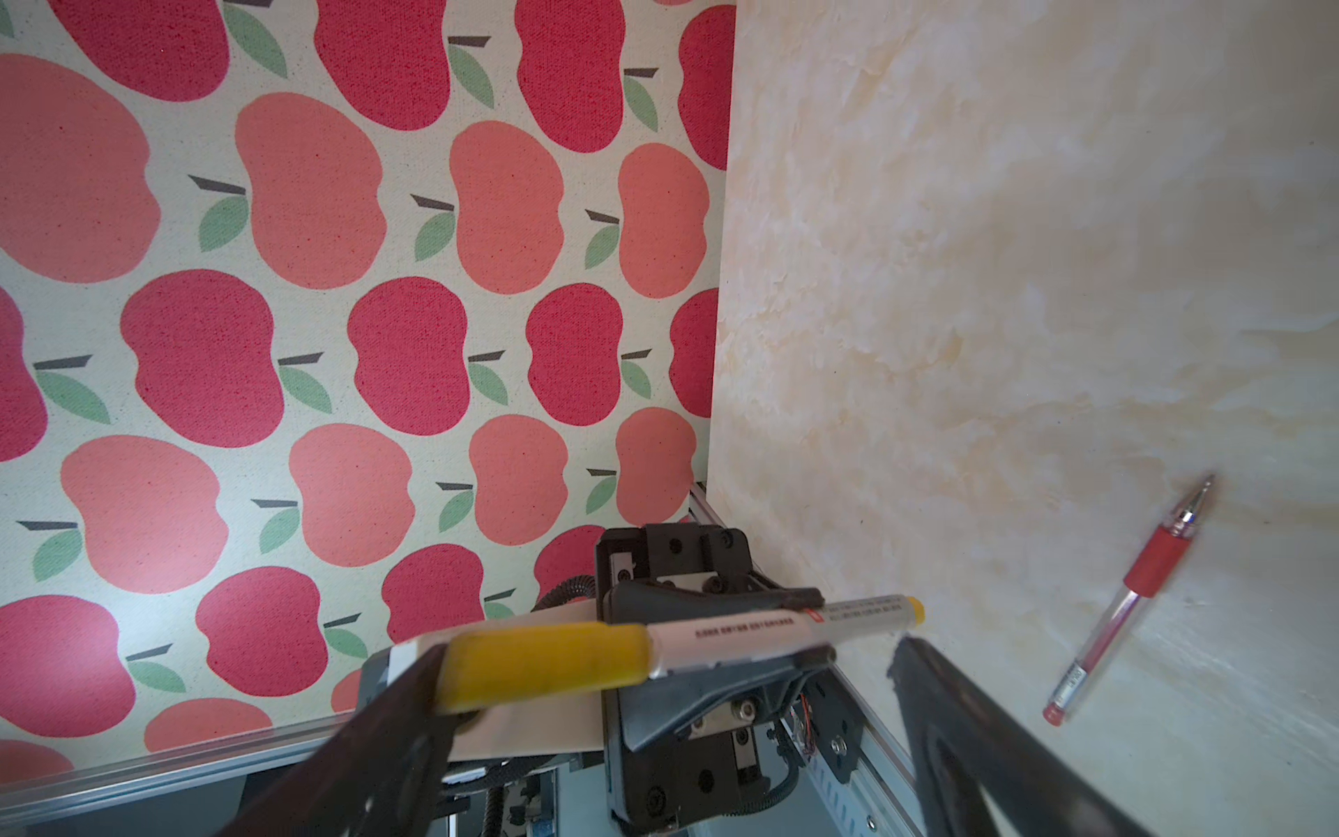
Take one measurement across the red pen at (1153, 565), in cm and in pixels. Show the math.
True size ~ 13.9 cm
Endpoints: (1051, 723), (1213, 475)
Apparent size = sqrt((1213 - 1051)**2 + (723 - 475)**2) = 296 px
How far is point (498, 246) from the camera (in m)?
0.588
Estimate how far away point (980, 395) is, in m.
0.275
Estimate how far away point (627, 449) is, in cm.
70.4
